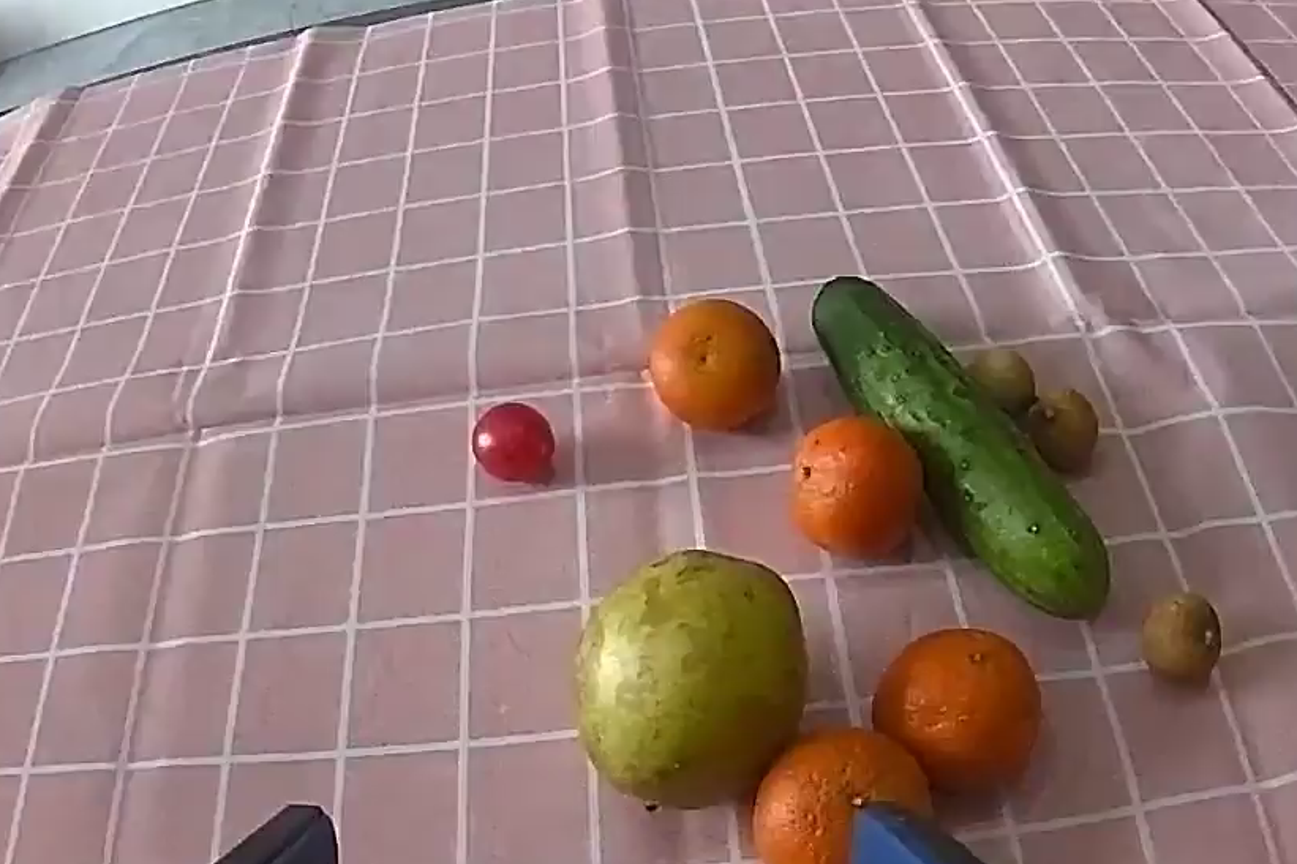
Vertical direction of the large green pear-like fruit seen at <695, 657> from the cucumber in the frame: down
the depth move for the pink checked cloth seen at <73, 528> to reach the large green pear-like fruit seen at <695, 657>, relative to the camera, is closer
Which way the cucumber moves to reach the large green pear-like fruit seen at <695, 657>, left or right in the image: left.
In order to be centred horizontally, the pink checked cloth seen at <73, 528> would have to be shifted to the right.
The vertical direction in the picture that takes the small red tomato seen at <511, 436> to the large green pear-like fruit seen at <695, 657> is down.
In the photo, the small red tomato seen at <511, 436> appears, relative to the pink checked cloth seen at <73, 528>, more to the right.
